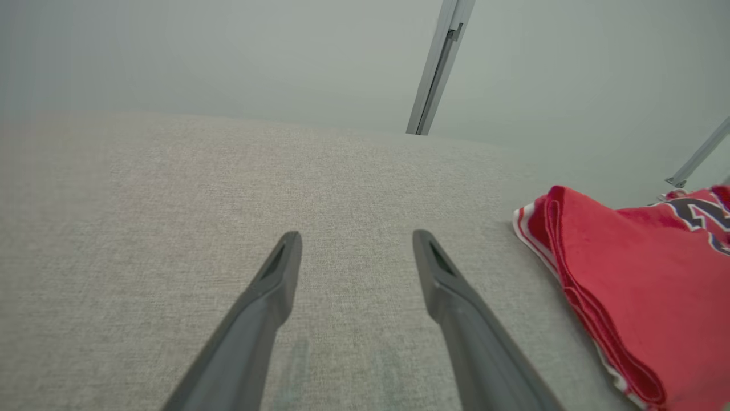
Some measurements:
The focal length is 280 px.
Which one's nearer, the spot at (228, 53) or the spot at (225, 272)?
spot at (225, 272)
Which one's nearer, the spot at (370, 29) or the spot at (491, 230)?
spot at (491, 230)
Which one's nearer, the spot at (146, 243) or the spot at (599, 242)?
spot at (146, 243)
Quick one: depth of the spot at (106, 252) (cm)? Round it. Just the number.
17
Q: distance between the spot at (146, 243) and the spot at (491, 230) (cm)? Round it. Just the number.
26
